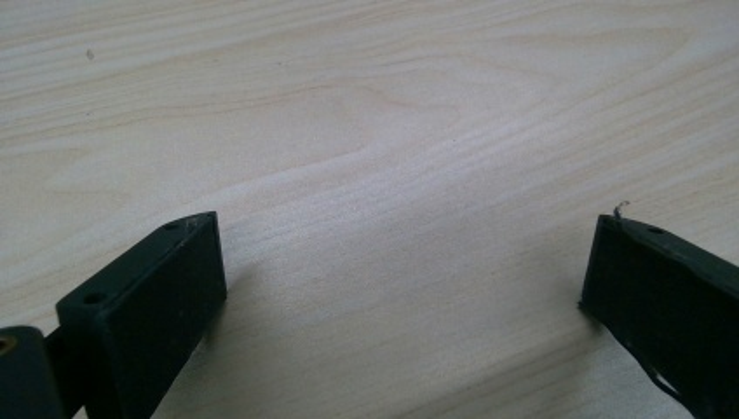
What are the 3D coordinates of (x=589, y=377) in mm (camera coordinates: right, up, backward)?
(53, -40, -90)

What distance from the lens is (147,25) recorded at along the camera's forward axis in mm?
147

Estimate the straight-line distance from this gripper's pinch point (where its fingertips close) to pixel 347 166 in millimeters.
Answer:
27

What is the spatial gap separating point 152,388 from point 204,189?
0.208ft

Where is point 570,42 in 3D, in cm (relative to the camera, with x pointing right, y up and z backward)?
(7.4, 6.2, -13.9)

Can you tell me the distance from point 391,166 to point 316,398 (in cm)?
6.7

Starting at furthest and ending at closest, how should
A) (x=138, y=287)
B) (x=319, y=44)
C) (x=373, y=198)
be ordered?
(x=319, y=44)
(x=373, y=198)
(x=138, y=287)

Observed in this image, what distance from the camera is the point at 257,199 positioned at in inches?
4.43

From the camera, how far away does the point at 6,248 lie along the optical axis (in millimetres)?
108

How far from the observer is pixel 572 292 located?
99 millimetres

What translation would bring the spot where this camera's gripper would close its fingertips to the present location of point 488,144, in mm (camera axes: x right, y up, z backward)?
(28, 28, -6)

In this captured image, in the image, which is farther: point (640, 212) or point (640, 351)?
point (640, 212)

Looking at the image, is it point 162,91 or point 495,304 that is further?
point 162,91

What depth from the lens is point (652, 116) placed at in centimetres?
12.4

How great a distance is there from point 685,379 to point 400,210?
0.231 ft

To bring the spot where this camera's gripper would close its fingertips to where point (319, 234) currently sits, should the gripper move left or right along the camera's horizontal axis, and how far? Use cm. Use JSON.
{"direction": "left", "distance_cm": 2.4}

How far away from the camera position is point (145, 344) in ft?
0.206

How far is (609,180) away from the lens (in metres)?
0.113

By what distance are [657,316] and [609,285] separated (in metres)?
0.011

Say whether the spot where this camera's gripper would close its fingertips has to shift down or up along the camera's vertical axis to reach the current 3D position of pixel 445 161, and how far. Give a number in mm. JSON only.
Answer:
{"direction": "up", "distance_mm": 22}

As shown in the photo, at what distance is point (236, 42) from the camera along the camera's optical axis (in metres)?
0.142

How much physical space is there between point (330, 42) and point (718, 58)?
0.139 metres

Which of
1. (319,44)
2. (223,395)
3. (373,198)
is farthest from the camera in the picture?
(319,44)

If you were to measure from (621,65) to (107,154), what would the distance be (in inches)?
7.00

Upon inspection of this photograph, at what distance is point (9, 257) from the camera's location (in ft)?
0.350

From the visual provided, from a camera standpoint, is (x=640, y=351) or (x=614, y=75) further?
(x=614, y=75)

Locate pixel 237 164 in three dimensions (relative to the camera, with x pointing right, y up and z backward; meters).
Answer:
(-0.041, 0.014, -0.118)
